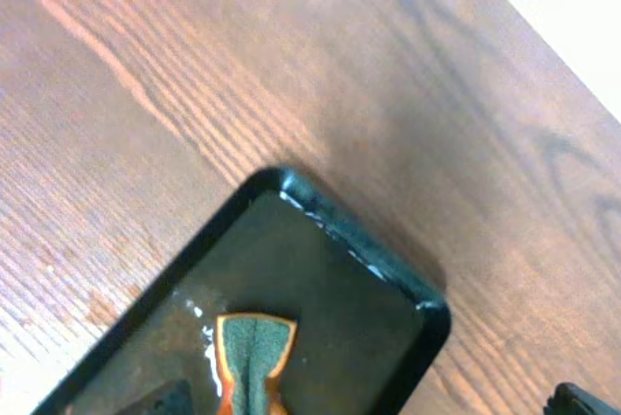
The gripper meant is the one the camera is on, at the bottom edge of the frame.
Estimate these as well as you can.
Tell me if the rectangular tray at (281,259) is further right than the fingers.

No.

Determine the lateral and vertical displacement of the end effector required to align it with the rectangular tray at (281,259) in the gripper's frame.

The sideways and vertical offset from the gripper's axis to the rectangular tray at (281,259) is 70 mm left and 89 mm down.

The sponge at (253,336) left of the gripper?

Yes.

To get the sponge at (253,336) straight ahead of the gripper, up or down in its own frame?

In gripper coordinates, the vertical direction toward the sponge at (253,336) is down.

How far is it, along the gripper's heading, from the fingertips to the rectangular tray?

The axial distance from the jaws to the rectangular tray is 236 mm.

